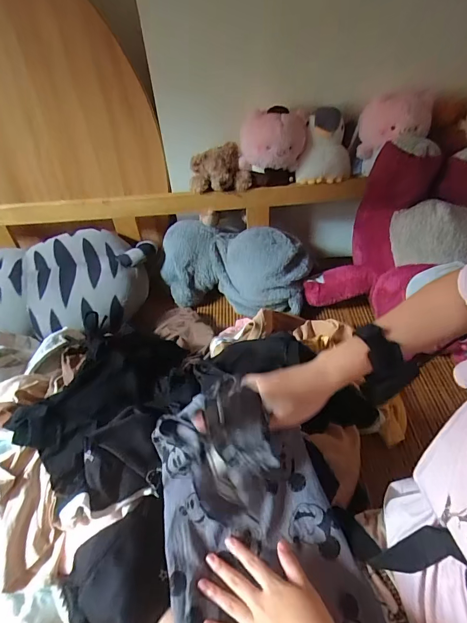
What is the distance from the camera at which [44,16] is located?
0.782 m

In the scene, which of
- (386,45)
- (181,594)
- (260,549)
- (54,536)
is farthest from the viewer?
(386,45)

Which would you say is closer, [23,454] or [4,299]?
[23,454]

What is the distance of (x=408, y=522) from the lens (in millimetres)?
418

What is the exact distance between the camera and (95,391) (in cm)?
59.6

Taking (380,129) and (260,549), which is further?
(380,129)

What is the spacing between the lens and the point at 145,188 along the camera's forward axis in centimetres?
110.4

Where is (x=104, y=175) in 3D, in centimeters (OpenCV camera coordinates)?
(-36.3, -38.4, 104.4)

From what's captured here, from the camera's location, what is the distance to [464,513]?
0.305 metres

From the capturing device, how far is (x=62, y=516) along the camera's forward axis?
1.616 feet

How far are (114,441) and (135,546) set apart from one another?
0.147 m

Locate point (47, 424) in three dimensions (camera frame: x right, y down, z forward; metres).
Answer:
(-0.273, 0.166, 0.542)

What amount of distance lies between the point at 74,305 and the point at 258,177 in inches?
21.16

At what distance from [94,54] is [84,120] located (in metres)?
0.151

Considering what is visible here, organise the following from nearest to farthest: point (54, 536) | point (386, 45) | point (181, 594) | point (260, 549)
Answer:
point (181, 594), point (260, 549), point (54, 536), point (386, 45)

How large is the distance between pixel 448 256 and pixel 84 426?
0.752 m

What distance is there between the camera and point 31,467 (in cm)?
53.1

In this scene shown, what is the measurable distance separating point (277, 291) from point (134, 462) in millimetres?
491

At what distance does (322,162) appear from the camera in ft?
3.013

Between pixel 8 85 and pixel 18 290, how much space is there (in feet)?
1.603

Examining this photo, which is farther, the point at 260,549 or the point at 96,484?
the point at 96,484

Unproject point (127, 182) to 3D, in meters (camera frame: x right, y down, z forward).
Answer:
(-0.308, -0.375, 1.075)

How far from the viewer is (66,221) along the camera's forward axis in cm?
96.8
